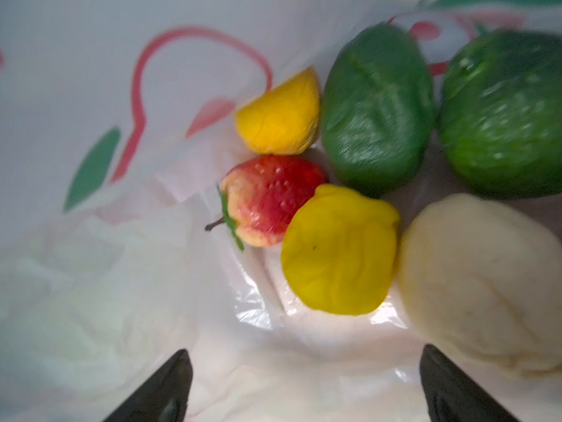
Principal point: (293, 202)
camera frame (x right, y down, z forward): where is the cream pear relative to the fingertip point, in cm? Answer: (8.0, -2.4, 1.0)
